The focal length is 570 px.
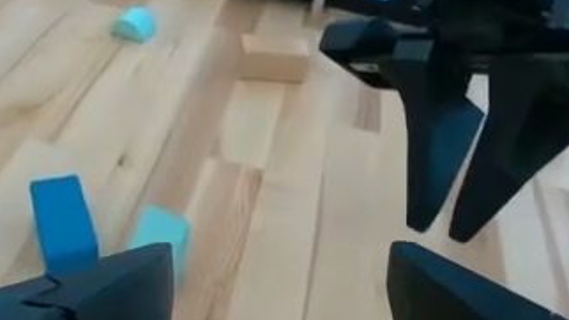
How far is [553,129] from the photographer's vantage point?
0.838 feet

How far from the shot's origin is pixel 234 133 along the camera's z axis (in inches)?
18.07

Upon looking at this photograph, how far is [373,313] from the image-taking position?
1.173 ft

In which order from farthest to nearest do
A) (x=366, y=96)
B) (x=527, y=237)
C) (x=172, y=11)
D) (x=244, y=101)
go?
(x=172, y=11) > (x=366, y=96) > (x=244, y=101) > (x=527, y=237)

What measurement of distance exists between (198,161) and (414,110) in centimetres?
20.2

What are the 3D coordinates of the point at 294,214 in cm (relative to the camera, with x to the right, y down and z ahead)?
(0.6, 3.9, 40.6)

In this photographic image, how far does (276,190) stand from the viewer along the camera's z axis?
421 millimetres

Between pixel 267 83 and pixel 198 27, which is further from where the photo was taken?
pixel 198 27

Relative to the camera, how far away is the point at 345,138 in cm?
48.5

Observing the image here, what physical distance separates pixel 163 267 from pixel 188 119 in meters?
0.375

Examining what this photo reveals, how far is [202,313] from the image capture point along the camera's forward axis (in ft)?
1.083

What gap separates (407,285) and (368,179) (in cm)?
35.8

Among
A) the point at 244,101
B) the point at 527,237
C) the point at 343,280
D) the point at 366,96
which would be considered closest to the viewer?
the point at 343,280

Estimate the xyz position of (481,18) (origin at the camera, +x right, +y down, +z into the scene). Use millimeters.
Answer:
(84, -61, 257)

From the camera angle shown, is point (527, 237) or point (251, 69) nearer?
point (527, 237)

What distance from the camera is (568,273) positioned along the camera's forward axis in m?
0.421

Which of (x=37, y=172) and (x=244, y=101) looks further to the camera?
(x=244, y=101)

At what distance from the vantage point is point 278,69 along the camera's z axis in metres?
0.523

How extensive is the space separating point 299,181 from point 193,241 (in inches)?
4.02

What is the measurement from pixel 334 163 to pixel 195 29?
0.216m

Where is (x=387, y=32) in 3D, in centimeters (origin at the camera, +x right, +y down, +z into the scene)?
(5.1, -6.4, 29.8)

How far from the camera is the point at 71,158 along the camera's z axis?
15.76 inches

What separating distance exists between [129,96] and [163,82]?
37 mm
